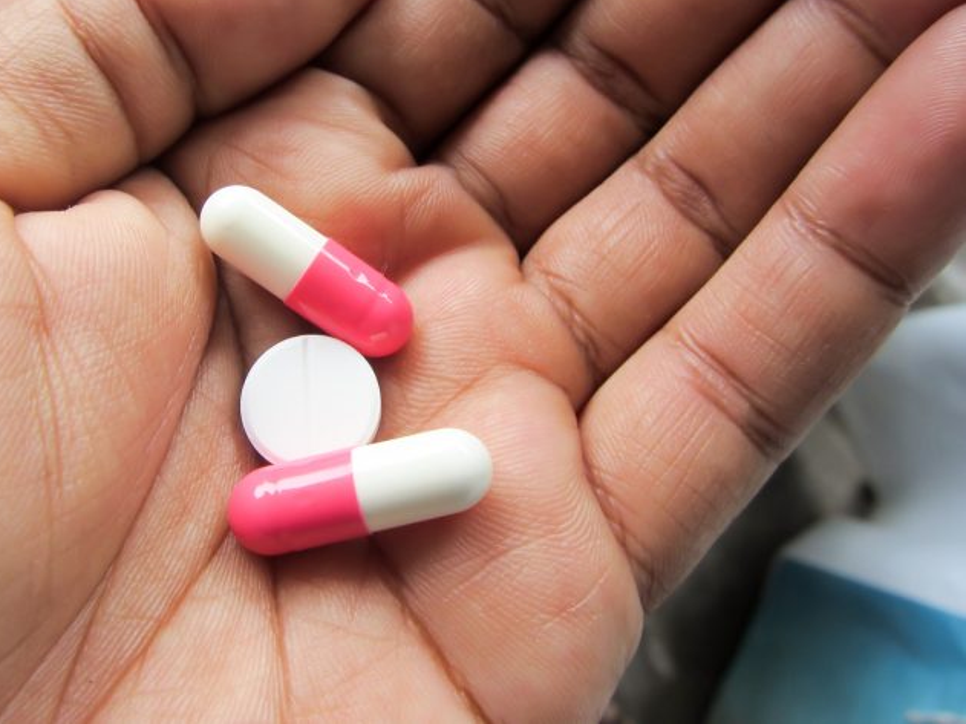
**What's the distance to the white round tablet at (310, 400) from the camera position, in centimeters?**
12.2 cm

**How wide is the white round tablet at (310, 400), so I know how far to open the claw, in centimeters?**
1.1 cm

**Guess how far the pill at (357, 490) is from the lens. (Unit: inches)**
4.5 in

